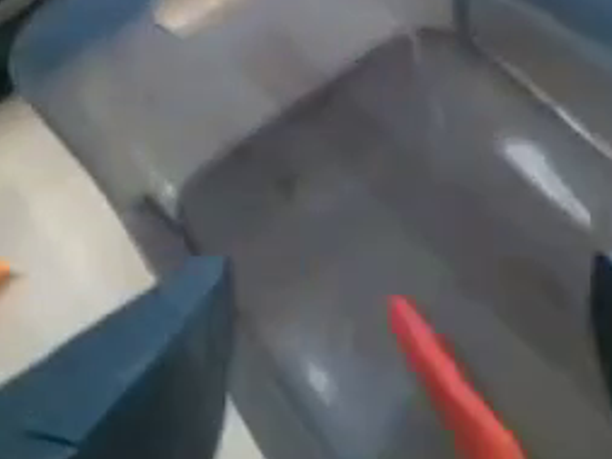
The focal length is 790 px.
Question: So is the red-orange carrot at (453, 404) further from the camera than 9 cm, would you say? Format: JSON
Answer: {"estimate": true}

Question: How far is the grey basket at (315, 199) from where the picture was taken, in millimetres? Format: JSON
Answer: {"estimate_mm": 259}

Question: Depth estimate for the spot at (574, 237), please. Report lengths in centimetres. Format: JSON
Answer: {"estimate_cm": 23.0}

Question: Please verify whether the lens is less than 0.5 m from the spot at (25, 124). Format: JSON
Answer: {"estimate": true}

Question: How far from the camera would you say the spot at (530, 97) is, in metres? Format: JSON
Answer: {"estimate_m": 0.258}

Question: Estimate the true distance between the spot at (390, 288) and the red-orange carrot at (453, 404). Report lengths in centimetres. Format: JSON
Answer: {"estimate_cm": 4.1}

